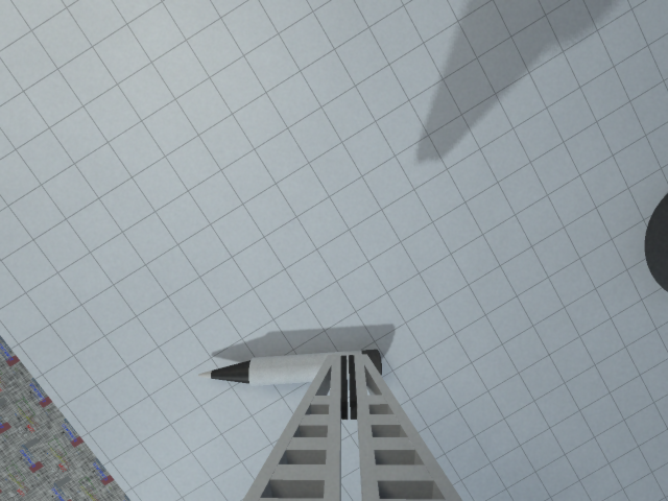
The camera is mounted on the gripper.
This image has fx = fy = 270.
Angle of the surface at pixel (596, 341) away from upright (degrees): 90
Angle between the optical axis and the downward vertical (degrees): 6
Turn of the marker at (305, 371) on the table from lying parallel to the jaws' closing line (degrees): 1
